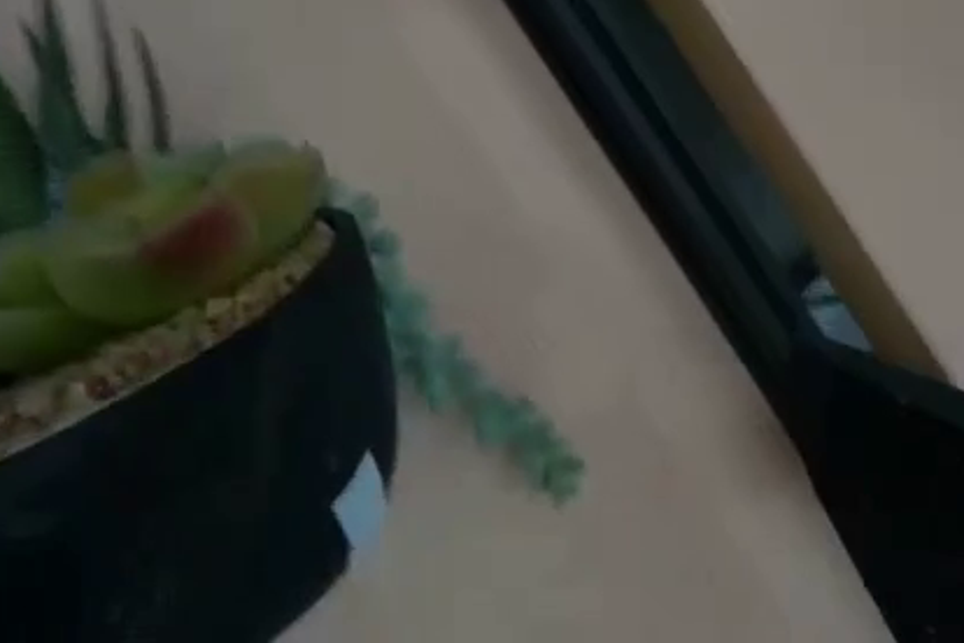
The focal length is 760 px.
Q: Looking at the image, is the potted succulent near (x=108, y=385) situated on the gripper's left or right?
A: left
